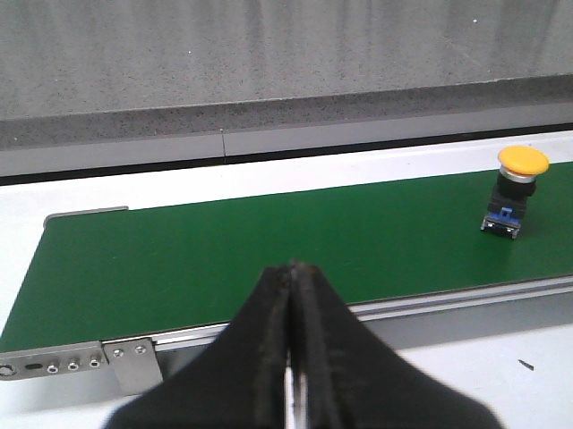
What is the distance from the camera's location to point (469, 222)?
1.341 ft

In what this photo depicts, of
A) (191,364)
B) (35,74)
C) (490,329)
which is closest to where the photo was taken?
(191,364)

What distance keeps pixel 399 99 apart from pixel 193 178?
0.971 ft

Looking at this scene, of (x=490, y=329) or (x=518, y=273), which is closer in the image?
(x=518, y=273)

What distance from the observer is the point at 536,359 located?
372 millimetres

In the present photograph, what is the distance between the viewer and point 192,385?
65 millimetres

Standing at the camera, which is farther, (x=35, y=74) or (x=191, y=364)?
(x=35, y=74)

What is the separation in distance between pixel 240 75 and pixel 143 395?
1.949 ft

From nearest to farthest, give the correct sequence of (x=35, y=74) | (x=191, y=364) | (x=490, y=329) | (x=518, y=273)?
(x=191, y=364) → (x=518, y=273) → (x=490, y=329) → (x=35, y=74)

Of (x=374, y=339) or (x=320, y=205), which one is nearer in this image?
(x=374, y=339)

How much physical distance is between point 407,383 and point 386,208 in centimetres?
37.1

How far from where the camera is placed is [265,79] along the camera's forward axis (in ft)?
1.999

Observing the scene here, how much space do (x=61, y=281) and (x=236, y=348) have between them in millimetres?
340

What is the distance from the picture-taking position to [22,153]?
0.567 metres

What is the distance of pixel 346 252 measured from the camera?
38.3cm

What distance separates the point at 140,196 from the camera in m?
0.563

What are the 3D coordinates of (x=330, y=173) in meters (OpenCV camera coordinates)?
(0.059, -0.028, 0.593)

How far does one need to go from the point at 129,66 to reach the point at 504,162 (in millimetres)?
525

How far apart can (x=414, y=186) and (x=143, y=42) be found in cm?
52.2

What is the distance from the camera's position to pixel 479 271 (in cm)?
36.1

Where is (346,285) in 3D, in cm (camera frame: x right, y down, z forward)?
(4.8, 7.3, 35.3)

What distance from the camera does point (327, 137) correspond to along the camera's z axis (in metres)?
0.624

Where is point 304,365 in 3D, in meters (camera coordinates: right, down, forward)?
(0.003, 0.033, 0.084)
